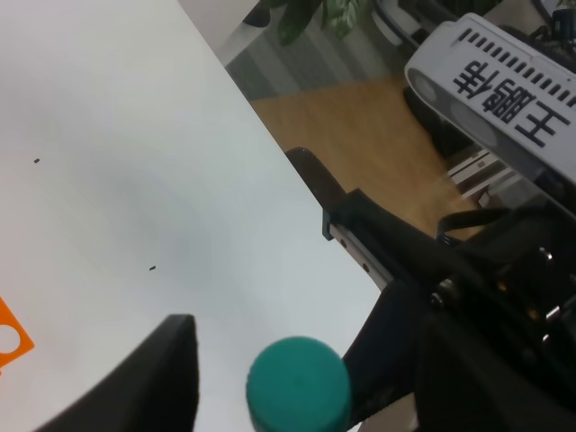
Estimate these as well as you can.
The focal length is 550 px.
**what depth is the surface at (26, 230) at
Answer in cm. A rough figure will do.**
Its depth is about 41 centimetres.

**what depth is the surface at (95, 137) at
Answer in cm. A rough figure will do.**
Its depth is about 50 centimetres.

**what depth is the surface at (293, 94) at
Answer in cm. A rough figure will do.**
Its depth is about 255 centimetres.

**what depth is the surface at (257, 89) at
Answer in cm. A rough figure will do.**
Its depth is about 231 centimetres.

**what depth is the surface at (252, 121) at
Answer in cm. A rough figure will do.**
Its depth is about 68 centimetres.

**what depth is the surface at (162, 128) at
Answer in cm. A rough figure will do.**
Its depth is about 57 centimetres.

